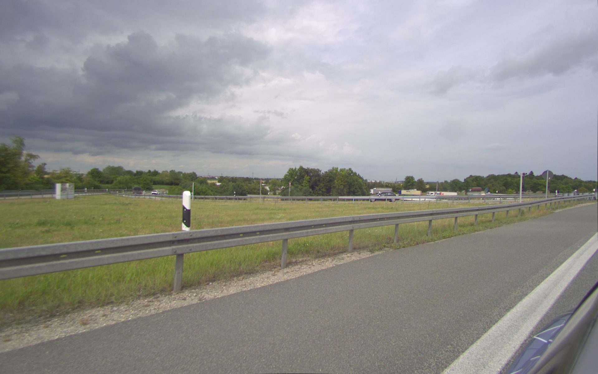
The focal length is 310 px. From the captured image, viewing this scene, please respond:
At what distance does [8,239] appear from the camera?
853cm

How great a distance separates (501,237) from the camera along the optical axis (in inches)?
357

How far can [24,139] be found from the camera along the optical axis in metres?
59.6

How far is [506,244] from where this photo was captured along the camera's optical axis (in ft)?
26.0

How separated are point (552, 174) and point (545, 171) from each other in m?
0.46

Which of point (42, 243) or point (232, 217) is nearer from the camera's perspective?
point (42, 243)

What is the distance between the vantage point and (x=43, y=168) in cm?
6685

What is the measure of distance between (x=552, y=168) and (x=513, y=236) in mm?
21291

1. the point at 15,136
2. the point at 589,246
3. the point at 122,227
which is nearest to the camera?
the point at 589,246

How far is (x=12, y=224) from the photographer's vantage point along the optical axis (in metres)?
10.9

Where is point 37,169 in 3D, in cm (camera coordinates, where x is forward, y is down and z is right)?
(6193, -268, -5152)

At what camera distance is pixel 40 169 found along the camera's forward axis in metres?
62.4

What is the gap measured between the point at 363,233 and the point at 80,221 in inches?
430

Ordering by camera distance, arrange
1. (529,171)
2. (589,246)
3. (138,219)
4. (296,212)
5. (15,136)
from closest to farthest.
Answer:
(589,246)
(138,219)
(296,212)
(529,171)
(15,136)

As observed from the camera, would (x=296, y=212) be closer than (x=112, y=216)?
No

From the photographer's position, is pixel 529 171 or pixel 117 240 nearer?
pixel 117 240

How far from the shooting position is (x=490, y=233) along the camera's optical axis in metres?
9.98

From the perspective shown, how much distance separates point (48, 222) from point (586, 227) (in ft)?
65.3

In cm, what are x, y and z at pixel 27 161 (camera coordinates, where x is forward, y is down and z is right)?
(6077, -415, -5252)

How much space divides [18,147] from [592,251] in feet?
260

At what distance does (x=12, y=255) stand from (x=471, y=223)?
1418 centimetres

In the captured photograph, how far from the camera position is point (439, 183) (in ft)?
156

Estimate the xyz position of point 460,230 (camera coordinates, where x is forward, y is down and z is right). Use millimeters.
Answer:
(10135, 1490, 5424)
